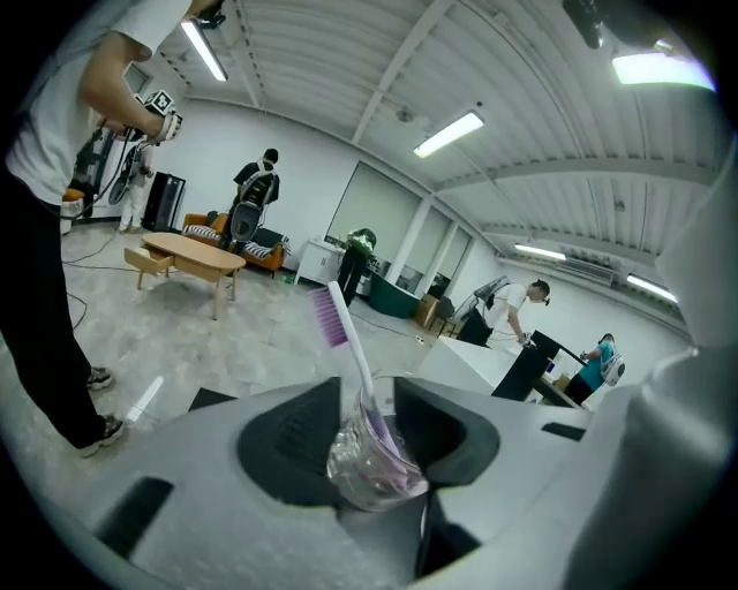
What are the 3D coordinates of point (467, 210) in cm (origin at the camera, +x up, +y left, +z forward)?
(202.6, -240.0, 367.4)

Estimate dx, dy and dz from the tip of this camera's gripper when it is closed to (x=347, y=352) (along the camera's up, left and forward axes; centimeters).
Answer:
(-52.9, 21.7, 155.7)

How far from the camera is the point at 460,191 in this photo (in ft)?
10.069

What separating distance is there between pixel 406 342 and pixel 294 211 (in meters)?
3.052

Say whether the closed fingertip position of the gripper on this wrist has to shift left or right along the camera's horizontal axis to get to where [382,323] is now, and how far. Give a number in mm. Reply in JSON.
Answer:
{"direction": "right", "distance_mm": 222}

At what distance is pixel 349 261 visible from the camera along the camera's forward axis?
8.122 feet

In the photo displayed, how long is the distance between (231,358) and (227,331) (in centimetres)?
30.7

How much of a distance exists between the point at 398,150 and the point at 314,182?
5.504 ft

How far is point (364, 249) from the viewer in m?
2.228

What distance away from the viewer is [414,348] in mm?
2475

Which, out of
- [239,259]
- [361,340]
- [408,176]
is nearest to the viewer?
[239,259]

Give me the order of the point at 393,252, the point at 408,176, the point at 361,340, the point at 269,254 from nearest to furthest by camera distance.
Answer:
the point at 361,340
the point at 269,254
the point at 408,176
the point at 393,252

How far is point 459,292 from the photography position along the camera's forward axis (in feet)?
15.198

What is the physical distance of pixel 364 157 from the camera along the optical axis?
2971 mm

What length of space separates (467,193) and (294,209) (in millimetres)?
3422

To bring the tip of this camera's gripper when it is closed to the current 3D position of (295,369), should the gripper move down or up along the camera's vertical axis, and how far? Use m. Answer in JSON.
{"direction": "down", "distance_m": 0.500}

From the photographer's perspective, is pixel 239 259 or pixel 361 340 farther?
pixel 361 340

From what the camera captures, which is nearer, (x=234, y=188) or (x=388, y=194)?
(x=234, y=188)

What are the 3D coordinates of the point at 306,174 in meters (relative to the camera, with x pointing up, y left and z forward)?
(2.225, 1.169, 2.784)

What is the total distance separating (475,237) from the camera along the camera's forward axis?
13.895 ft

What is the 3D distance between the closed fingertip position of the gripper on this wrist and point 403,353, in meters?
2.239

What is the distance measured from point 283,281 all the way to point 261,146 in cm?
258.0

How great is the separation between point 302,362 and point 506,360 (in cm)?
203.4

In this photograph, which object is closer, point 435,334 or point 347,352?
point 347,352

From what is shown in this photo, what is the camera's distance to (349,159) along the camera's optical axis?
9.566 ft

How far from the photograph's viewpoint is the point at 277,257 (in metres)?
2.432

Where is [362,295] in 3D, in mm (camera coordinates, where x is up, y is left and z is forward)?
(-50, 139, 3899)
